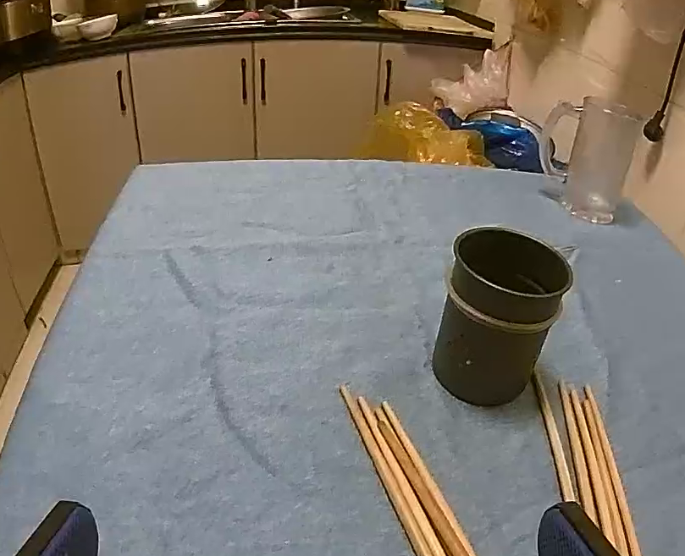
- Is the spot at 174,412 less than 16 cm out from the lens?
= no
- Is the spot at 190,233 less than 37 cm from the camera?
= no
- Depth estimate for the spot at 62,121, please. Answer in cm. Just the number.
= 140.6
